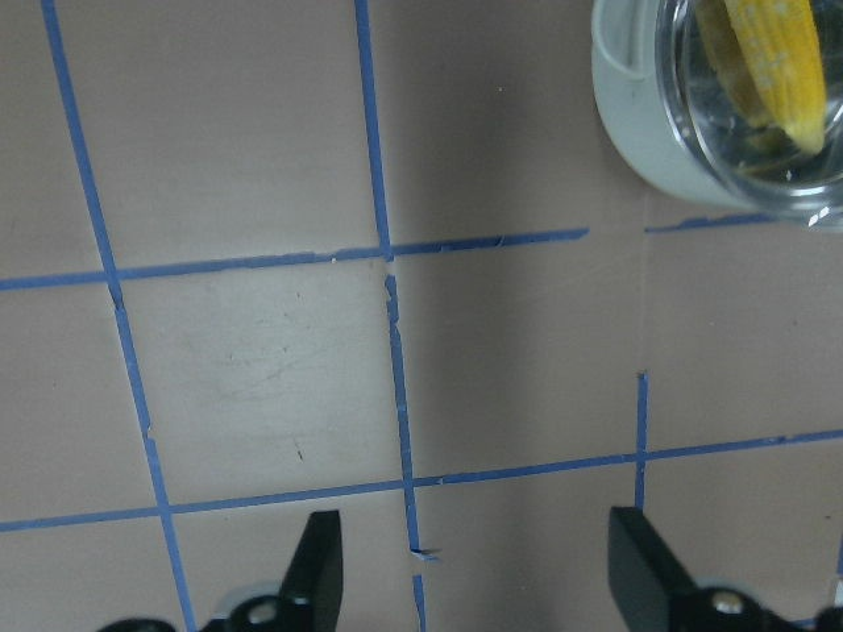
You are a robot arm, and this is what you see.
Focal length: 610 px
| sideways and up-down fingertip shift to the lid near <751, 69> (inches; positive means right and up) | 9.0, 8.2 |
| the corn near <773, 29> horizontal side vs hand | right |
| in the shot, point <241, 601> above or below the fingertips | below |
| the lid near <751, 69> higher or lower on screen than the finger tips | higher |
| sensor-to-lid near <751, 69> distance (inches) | 17.9 |
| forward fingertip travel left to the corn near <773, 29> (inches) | 11.6 |
